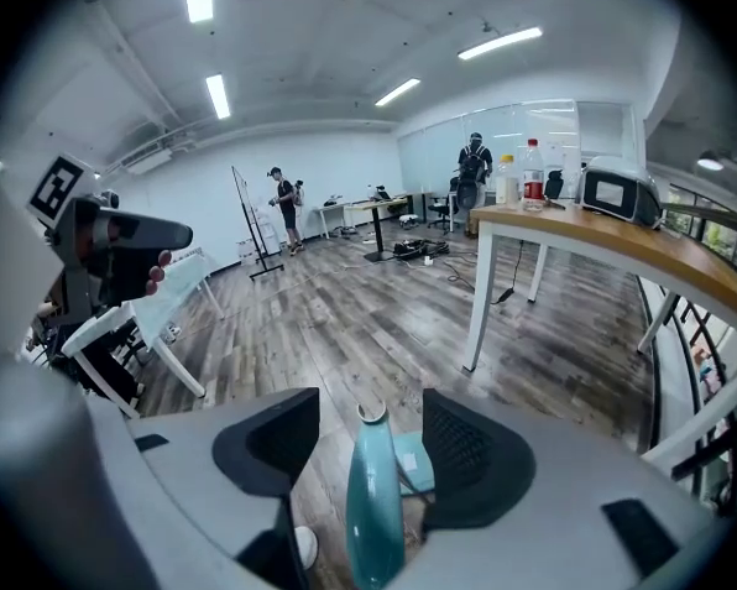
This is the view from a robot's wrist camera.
The 3D distance between the point at column 200, row 320 and the point at column 494, row 233 comes to 9.5 ft.
Of the pair the point at column 200, row 320 and the point at column 479, row 306, the one farther out is the point at column 200, row 320.
Between the point at column 455, row 176 and the point at column 400, row 135, the distance is 7.5 ft.
When the point at column 391, row 267 and the point at column 494, row 233 are compared by distance to the camera, the closer is the point at column 494, row 233.
Along the camera's viewing axis, the point at column 345, row 470 is 1.9 ft out.
The point at column 400, row 135 has a depth from the camera of 14.3 ft.
